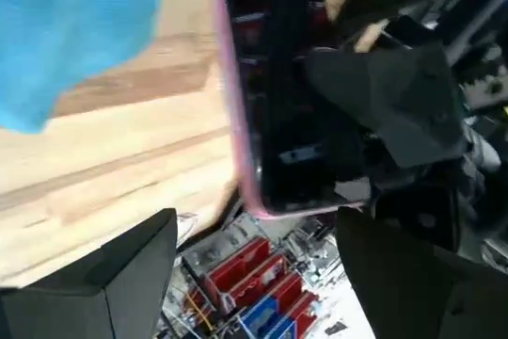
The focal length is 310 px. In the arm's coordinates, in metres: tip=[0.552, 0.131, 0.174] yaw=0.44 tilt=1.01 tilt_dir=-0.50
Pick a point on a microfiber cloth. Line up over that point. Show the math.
Microfiber cloth: at (18, 48)
Spot straight below the gripper: (51, 7)
Offset right in the image ~ -0.026 m
Offset up in the image ~ -0.011 m
Image right, in the arm's axes = (cos(yaw), sin(yaw)) = (cos(0.44), sin(0.44)) = (0.905, 0.426)
Image up, in the arm's axes = (-sin(yaw), cos(yaw)) = (-0.426, 0.905)
Move = offset right * image right + offset up * image up = -0.026 * (0.905, 0.426) + (-0.011) * (-0.426, 0.905) = (-0.019, -0.021) m
Target = tip + move = (0.552, 0.131) + (-0.019, -0.021) = (0.533, 0.110) m
Length of the move = sqrt((-0.019)**2 + (-0.021)**2) = 0.028 m
Lined up before the move (within 0.02 m)? 0.028 >= 0.02, so no
